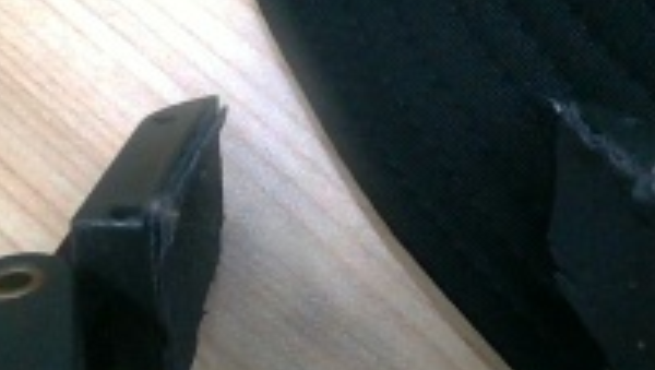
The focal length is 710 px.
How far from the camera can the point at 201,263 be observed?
83mm

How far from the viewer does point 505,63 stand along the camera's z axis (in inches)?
4.52

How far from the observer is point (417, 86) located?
0.380 feet

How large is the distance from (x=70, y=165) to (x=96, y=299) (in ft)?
0.16

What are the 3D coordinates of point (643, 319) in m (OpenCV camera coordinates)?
(0.033, 0.014, 0.076)

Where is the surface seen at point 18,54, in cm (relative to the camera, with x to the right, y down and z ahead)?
(-5.3, -2.2, 12.0)

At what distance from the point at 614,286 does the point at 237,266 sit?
0.05 meters

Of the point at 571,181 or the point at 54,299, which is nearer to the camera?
the point at 54,299

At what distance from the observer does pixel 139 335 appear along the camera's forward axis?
7.0 centimetres

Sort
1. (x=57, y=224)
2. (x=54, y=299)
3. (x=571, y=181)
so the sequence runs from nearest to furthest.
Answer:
(x=54, y=299) → (x=571, y=181) → (x=57, y=224)

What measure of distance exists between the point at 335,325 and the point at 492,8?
5.8 cm

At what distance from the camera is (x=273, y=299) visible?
0.11m

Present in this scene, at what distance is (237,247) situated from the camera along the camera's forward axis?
11.0 cm

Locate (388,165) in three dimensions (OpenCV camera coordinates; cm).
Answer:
(1.0, -0.3, 11.3)

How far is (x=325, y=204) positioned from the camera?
4.52 inches

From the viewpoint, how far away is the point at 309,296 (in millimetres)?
109

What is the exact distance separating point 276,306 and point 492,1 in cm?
6.1

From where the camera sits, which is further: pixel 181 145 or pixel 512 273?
pixel 512 273

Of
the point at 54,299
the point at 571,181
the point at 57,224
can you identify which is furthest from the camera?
the point at 57,224

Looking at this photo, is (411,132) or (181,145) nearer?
(181,145)

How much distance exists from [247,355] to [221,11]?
6.2cm

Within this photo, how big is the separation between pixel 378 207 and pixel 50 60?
6.1 centimetres

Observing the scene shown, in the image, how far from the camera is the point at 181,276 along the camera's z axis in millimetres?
75
